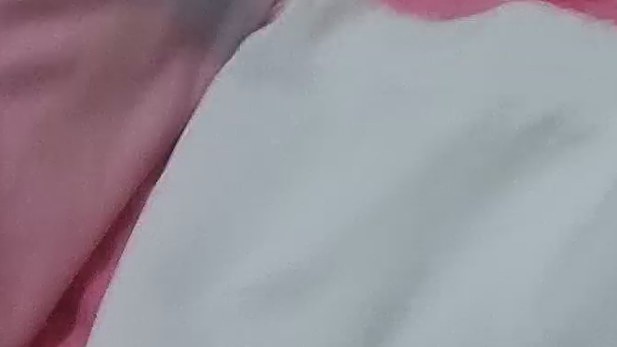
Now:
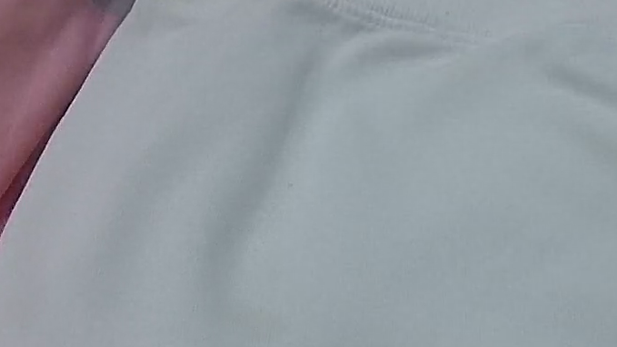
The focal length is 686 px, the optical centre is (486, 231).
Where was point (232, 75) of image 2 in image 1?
[364, 146]
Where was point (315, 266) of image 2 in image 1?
out of view
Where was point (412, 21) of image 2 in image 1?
[543, 104]
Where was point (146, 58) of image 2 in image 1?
[261, 114]
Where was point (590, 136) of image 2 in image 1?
out of view
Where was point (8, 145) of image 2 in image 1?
[102, 194]
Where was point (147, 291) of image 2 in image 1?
out of view
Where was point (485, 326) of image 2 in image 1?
out of view
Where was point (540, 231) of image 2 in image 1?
out of view
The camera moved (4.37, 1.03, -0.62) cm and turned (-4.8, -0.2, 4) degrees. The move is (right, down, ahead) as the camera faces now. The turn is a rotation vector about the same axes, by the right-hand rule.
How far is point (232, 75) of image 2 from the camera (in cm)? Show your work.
Same point in image 1: (364, 146)
Lens distortion: too large to triangulate
Depth ≈ 20.6 cm
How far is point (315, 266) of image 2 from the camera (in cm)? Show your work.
Same point in image 1: out of view, so can't triangulate
Depth ≈ 17.3 cm
